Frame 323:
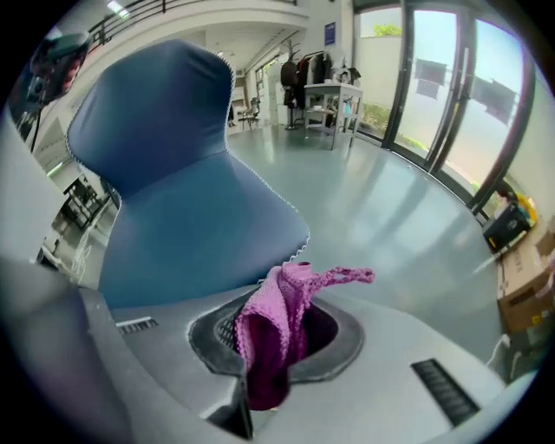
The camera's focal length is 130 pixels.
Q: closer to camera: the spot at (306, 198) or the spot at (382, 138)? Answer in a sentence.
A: Of the spot at (306, 198) and the spot at (382, 138), the camera is closer to the spot at (306, 198).
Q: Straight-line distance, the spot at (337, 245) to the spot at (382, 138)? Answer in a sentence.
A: The direct distance between the spot at (337, 245) and the spot at (382, 138) works out to 2.27 m.
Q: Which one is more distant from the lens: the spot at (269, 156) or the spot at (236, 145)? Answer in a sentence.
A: Between the spot at (269, 156) and the spot at (236, 145), the more distant from the lens is the spot at (236, 145).
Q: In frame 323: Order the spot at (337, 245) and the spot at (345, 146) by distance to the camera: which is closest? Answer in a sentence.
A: Between the spot at (337, 245) and the spot at (345, 146), the one closer to the camera is the spot at (337, 245).
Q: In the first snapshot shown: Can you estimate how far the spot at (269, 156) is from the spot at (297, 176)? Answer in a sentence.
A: The actual distance between the spot at (297, 176) and the spot at (269, 156) is close to 0.61 m.
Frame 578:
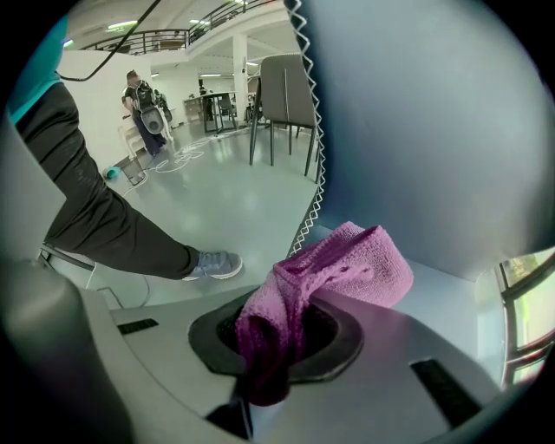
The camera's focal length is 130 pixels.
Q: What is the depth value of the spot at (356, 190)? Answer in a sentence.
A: The image puts the spot at (356, 190) at a depth of 0.11 m.
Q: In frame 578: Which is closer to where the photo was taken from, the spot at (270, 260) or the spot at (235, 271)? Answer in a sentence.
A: Out of the spot at (270, 260) and the spot at (235, 271), closest to the camera is the spot at (235, 271).
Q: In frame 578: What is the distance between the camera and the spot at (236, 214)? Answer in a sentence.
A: The camera sees the spot at (236, 214) at a depth of 0.76 m.
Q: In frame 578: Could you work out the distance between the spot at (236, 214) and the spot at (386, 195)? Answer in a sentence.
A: The spot at (386, 195) lies at a distance from the spot at (236, 214) of about 0.75 m.
